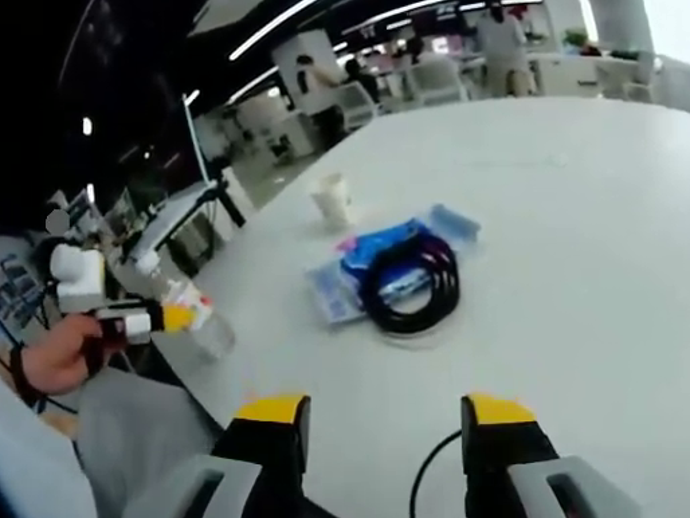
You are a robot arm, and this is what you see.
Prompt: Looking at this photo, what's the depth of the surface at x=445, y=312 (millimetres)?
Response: approximately 259 millimetres

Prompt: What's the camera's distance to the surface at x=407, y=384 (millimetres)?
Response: approximately 233 millimetres

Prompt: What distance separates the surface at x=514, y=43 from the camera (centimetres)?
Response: approximately 166.3 centimetres

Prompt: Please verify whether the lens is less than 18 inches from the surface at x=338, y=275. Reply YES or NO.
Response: YES

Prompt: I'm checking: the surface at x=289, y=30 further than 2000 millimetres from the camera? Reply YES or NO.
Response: YES

